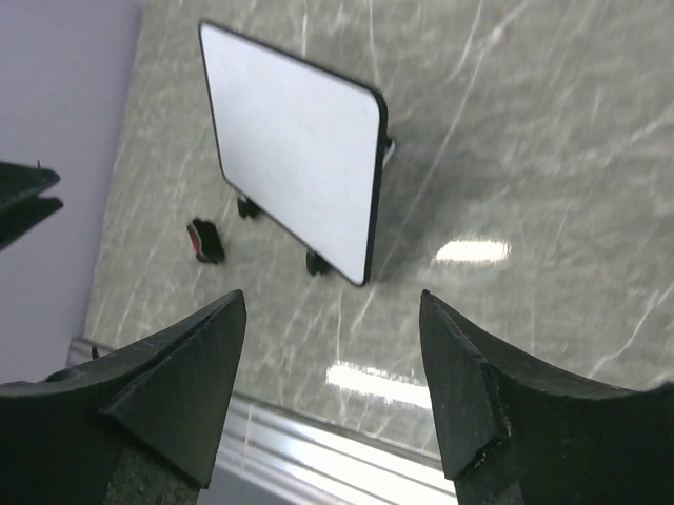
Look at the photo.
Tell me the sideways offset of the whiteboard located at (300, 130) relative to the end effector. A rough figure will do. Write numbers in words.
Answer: Left by four centimetres
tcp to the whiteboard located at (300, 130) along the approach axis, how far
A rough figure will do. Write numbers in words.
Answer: Twenty-six centimetres
